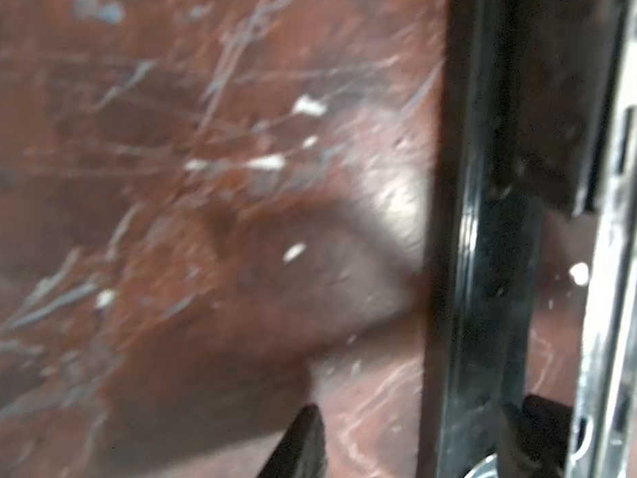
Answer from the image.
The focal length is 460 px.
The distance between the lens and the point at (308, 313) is 0.096 meters.
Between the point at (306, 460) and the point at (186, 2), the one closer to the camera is the point at (186, 2).
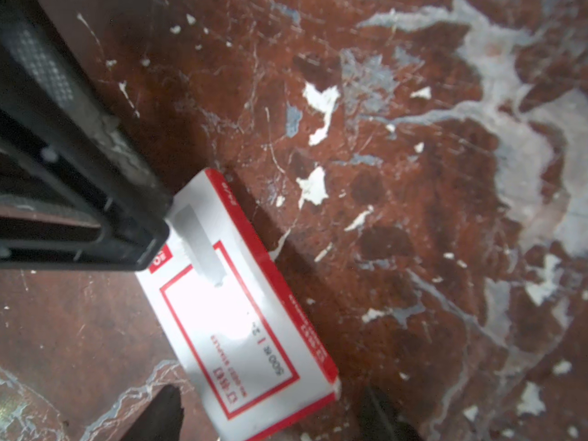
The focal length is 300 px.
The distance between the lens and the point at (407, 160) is 0.091 meters.
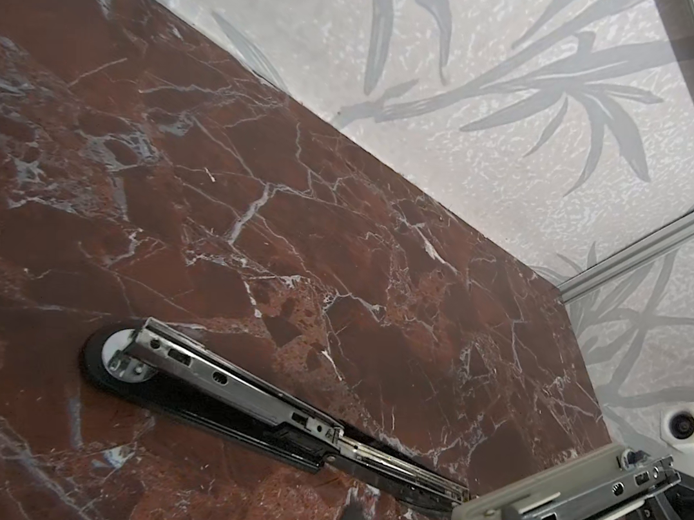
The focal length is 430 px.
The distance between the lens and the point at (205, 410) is 0.274 meters.
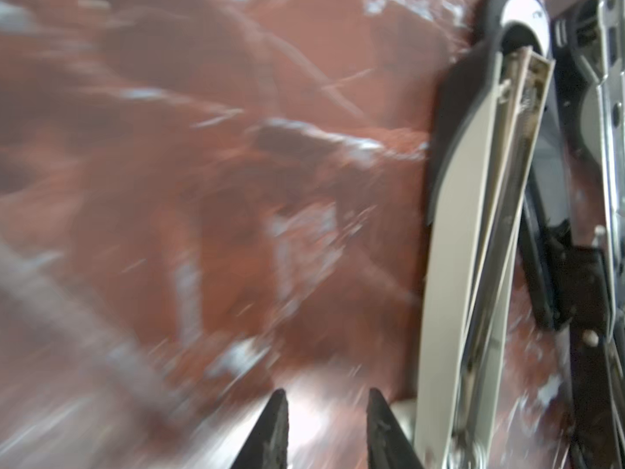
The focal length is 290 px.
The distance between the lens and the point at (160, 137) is 0.087 meters.
